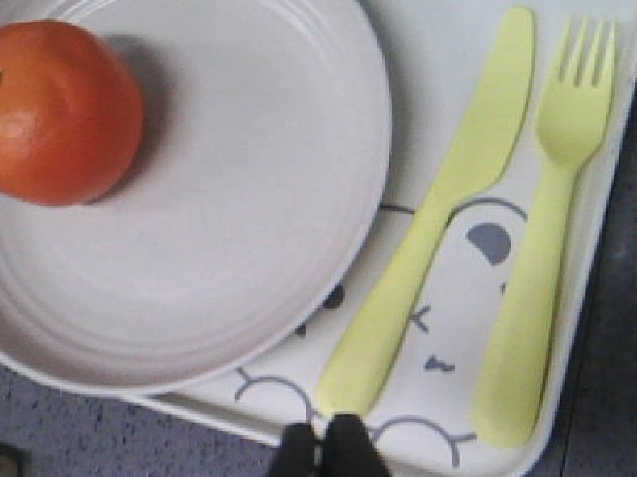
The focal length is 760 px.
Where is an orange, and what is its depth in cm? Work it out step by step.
Location: (43, 103)
Endpoints: (17, 197), (74, 25)
Size in the image = sqrt((74 - 17)^2 + (197 - 25)^2) = 181 px
True size: about 6.7 cm
Depth = focal length * true size / size in the image = 760 * 6.7 / 181 = 28.1 cm
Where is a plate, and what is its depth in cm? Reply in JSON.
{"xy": [146, 288], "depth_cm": 30.9}
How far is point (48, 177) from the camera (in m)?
0.278
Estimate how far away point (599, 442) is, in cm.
26.4
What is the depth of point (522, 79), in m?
0.285
